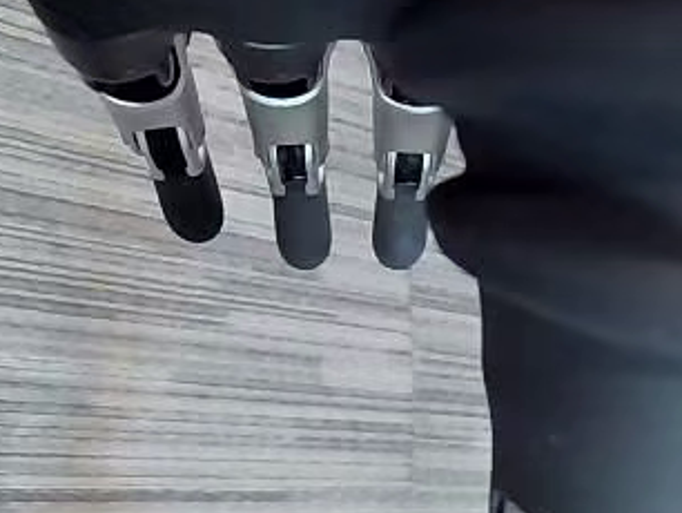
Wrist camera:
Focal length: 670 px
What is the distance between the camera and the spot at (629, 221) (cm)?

5.8 cm.

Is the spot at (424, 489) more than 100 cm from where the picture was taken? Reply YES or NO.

NO.

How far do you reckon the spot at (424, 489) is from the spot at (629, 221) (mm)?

602 mm.

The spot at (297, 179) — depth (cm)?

15.8 cm.

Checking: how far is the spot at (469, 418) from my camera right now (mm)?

658 mm.

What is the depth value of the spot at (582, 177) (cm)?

6.0 cm.

